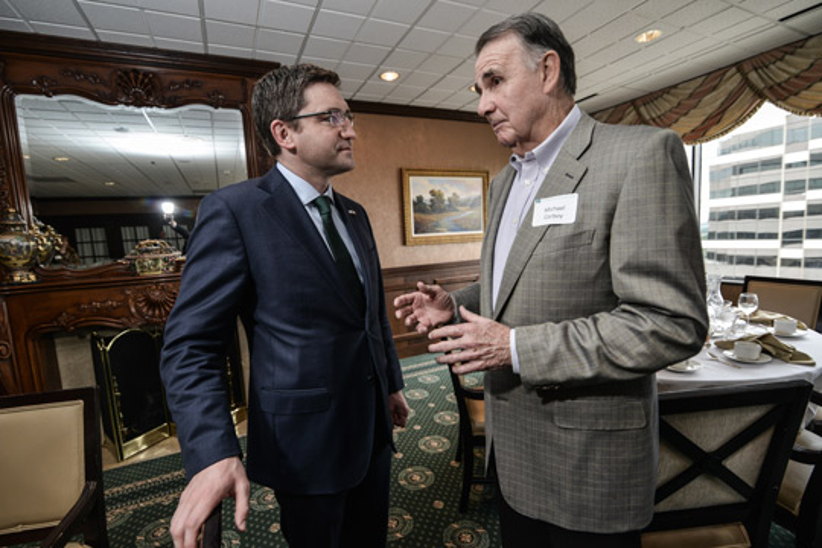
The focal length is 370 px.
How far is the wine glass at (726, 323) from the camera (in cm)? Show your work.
Edge pixels: (727, 302), (723, 339)
Real size ≈ 21.7 cm
Apparent size = √((727 - 723)² + (339 - 302)²) = 37 px
Depth = focal length × real size / apparent size = 370 × 21.7 / 37 = 217.0 cm
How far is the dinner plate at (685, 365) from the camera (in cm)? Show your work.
Edge pixels: (669, 371), (698, 362)
Real size ≈ 14.2 cm
Apparent size = √((698 - 669)² + (371 - 362)²) = 30 px
Depth = focal length × real size / apparent size = 370 × 14.2 / 30 = 175.1 cm
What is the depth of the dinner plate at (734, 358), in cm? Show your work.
Edge pixels: (723, 356), (772, 359)
Real size ≈ 24.5 cm
Apparent size = √((772 - 723)² + (359 - 356)²) = 49 px
Depth = focal length × real size / apparent size = 370 × 24.5 / 49 = 185.0 cm
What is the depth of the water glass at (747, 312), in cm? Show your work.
Edge pixels: (746, 292), (746, 329)
Real size ≈ 22.7 cm
Apparent size = 329 - 292 = 37 px
Depth = focal length × real size / apparent size = 370 × 22.7 / 37 = 227.0 cm
